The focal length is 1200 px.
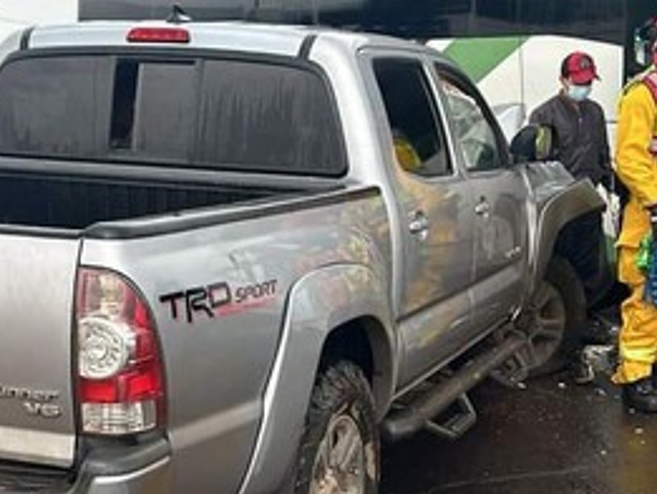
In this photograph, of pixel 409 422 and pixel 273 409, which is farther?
pixel 409 422

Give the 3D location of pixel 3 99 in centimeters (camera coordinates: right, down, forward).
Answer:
(-138, -62, 504)

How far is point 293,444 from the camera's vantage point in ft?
11.2

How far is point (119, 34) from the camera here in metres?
4.77

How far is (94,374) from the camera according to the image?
2.81 meters

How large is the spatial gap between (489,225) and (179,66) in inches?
62.0

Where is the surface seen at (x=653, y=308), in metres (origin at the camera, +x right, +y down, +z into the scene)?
(1.71, 0.32, 6.37)

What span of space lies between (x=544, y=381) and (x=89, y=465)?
181 inches

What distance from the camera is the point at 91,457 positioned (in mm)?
2853

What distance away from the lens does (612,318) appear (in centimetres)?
808

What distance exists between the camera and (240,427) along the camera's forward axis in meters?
3.20

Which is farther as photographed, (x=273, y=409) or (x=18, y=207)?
(x=18, y=207)

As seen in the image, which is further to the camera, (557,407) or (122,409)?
(557,407)

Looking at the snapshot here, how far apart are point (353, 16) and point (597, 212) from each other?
398 cm

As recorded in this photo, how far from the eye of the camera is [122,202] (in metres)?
4.80

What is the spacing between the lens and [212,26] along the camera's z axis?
4.61 metres

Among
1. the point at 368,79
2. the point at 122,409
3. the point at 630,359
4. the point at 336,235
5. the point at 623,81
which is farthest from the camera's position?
the point at 623,81

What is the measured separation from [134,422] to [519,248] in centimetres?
332

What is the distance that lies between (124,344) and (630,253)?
4.10m

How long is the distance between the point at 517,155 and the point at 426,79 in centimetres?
85

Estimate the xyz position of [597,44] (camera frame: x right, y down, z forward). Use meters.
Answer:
(1.79, -1.35, 7.98)

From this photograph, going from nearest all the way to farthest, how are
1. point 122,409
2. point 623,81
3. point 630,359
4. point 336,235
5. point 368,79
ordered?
point 122,409, point 336,235, point 368,79, point 630,359, point 623,81

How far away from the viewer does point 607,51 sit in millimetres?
7881
